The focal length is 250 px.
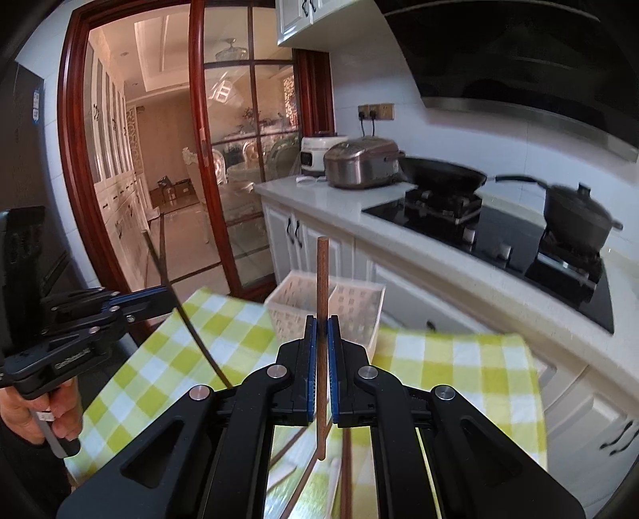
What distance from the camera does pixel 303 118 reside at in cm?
140.3

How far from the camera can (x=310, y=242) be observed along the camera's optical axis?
1.027 meters

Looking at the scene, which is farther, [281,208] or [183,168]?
[183,168]

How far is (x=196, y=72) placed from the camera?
888 mm

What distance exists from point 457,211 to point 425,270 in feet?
0.796

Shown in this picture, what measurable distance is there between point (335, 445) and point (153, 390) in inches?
13.42

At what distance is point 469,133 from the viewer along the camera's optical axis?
779 mm

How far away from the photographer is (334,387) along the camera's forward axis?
0.250 feet

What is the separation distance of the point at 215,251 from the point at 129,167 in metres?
1.746

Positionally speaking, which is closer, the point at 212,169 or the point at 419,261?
the point at 419,261

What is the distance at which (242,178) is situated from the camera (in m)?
1.389

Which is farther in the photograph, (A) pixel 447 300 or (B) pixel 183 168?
(B) pixel 183 168

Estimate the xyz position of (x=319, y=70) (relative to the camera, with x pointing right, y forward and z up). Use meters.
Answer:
(-0.007, 1.237, 1.259)

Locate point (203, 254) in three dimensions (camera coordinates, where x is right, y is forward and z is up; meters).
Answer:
(-1.274, 2.474, 0.111)

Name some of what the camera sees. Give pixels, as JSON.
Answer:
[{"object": "reddish-brown chopstick", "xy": [322, 280]}, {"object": "red-framed glass door", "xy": [203, 159]}]

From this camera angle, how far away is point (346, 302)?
370 mm

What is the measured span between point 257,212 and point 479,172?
1.307 m

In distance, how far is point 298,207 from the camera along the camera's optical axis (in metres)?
0.941
